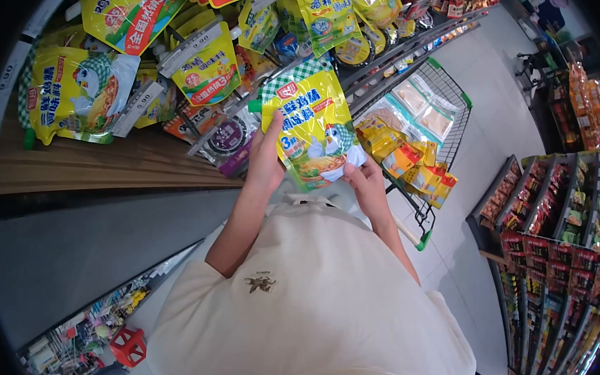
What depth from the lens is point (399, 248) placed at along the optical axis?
0.403 meters

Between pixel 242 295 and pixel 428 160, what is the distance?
87.6cm

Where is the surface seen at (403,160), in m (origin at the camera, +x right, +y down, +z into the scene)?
(0.427, -0.118, 0.819)

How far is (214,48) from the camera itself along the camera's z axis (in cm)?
30.5

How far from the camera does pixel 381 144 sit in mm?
817

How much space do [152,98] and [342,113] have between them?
29.8 cm

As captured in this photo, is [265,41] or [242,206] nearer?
[242,206]

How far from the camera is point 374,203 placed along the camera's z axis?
0.383 m

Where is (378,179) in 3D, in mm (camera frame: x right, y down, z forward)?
(146, -16, 387)

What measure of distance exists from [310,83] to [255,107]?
91 mm

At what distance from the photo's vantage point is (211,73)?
13.94 inches

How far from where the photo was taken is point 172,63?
0.220 meters

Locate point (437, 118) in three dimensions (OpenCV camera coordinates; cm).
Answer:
(76.2, -39.9, 99.0)

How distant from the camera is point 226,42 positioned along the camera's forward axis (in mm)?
306

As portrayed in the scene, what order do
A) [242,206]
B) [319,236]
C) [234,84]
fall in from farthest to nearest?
[234,84], [242,206], [319,236]

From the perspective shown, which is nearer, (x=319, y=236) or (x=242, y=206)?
(x=319, y=236)

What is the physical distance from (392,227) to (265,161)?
0.896 ft

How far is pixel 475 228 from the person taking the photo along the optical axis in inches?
71.01

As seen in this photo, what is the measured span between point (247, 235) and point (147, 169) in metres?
0.346

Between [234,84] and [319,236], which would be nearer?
[319,236]

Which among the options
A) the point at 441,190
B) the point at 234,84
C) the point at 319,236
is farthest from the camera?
the point at 441,190

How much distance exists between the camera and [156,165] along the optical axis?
0.479 metres

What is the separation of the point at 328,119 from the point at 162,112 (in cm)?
40.6
